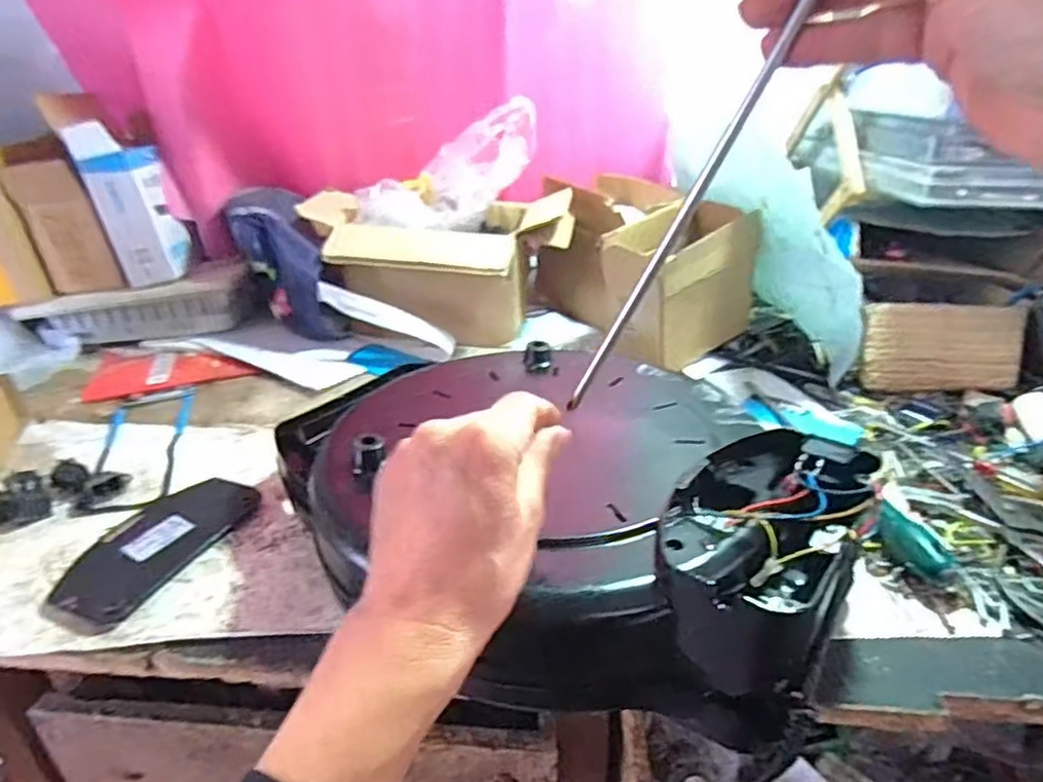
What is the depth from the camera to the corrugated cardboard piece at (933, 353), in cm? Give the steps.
Edges: (862, 346), (1022, 351)
Physical span parallel to the image plane ≈ 15.5 cm
Span in pixels = sqrt((1022 - 862)^2 + (351 - 346)^2) = 160 px
Focal length ≈ 680 px
Depth = focal length * physical span / span in pixels = 680 * 15.5 / 160 = 65.9 cm
